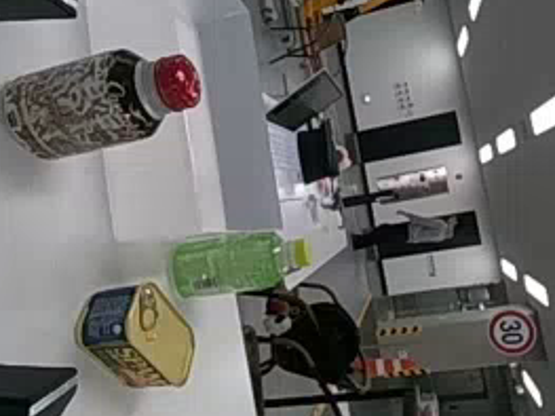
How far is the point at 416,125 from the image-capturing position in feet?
25.548

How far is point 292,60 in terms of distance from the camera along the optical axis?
5.157 meters

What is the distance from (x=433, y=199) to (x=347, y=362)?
6604 millimetres

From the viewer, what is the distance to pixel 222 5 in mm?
642

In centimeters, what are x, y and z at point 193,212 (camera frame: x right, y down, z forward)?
(-7.4, 0.3, 41.0)

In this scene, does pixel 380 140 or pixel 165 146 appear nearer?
pixel 165 146

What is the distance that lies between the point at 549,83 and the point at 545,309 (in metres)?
3.159

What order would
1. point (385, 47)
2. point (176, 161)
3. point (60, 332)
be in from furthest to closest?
point (385, 47)
point (176, 161)
point (60, 332)

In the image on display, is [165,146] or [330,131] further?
[330,131]

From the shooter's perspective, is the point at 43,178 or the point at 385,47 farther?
the point at 385,47

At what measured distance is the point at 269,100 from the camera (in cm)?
144.7

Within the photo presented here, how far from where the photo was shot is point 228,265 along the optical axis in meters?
0.492

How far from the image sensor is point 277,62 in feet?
15.065

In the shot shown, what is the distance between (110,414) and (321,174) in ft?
4.480

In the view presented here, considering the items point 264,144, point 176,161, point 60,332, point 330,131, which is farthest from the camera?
point 330,131

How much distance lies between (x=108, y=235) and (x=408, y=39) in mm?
8152

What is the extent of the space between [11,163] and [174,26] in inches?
7.29

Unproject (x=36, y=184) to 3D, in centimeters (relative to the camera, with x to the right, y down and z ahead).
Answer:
(-17.7, -1.8, 34.6)

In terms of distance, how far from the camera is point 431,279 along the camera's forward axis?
8.040 meters

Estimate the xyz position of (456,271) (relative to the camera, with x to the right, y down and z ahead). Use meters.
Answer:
(3.152, 1.110, 7.934)

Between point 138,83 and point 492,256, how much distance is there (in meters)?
8.455

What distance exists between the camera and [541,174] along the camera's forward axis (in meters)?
5.278

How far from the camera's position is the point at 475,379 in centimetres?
878.7
